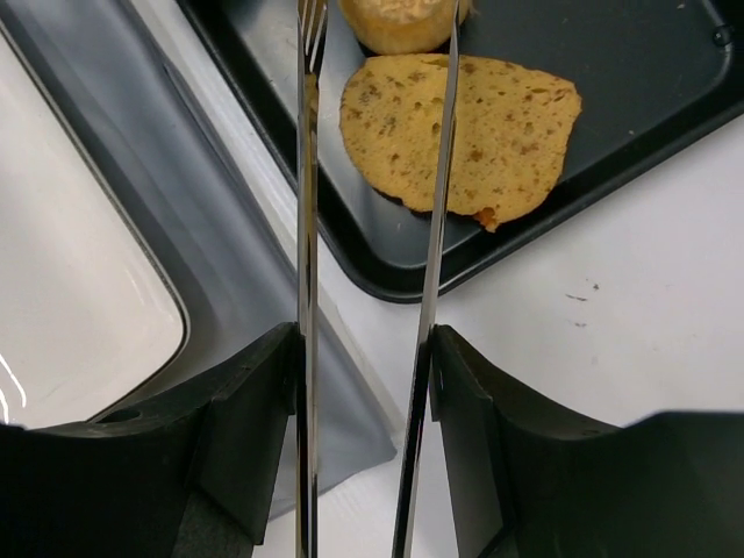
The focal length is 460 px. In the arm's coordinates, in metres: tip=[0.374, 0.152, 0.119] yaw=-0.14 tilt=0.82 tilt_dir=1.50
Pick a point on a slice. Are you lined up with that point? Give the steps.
Slice: at (388, 26)
Where the gripper would land if it went straight down: (384, 304)
Error right in the image ~ 0.003 m
Error up in the image ~ 0.131 m
Image right, in the arm's axes = (cos(yaw), sin(yaw)) = (cos(-0.14), sin(-0.14)) = (0.990, -0.140)
Image up, in the arm's axes = (-sin(yaw), cos(yaw)) = (0.140, 0.990)
Move = error right * image right + error up * image up = 0.003 * (0.990, -0.140) + 0.131 * (0.140, 0.990) = (0.021, 0.129) m
Target = tip + move = (0.374, 0.152) + (0.021, 0.129) = (0.395, 0.281) m
Distance to move = sqrt(0.021**2 + 0.129**2) = 0.131 m
Lined up (within 0.02 m)? 0.131 >= 0.02, so no
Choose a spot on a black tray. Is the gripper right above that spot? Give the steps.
Black tray: at (655, 66)
Where the gripper would land if it went straight down: (384, 304)
Error right in the image ~ 0.136 m
Error up in the image ~ 0.121 m
Image right, in the arm's axes = (cos(yaw), sin(yaw)) = (cos(-0.14), sin(-0.14)) = (0.990, -0.140)
Image up, in the arm's axes = (-sin(yaw), cos(yaw)) = (0.140, 0.990)
Move = error right * image right + error up * image up = 0.136 * (0.990, -0.140) + 0.121 * (0.140, 0.990) = (0.152, 0.101) m
Target = tip + move = (0.374, 0.152) + (0.152, 0.101) = (0.526, 0.253) m
Distance to move = sqrt(0.152**2 + 0.101**2) = 0.182 m
Lined up (within 0.02 m)? 0.182 >= 0.02, so no
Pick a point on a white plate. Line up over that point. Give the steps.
White plate: at (91, 319)
Where the gripper would land if it went straight down: (384, 304)
Error right in the image ~ -0.162 m
Error up in the image ~ -0.011 m
Image right, in the arm's axes = (cos(yaw), sin(yaw)) = (cos(-0.14), sin(-0.14)) = (0.990, -0.140)
Image up, in the arm's axes = (-sin(yaw), cos(yaw)) = (0.140, 0.990)
Move = error right * image right + error up * image up = -0.162 * (0.990, -0.140) + (-0.011) * (0.140, 0.990) = (-0.162, 0.012) m
Target = tip + move = (0.374, 0.152) + (-0.162, 0.012) = (0.212, 0.164) m
Distance to move = sqrt((-0.162)**2 + 0.012**2) = 0.162 m
Lined up already (within 0.02 m)? 0.162 >= 0.02, so no
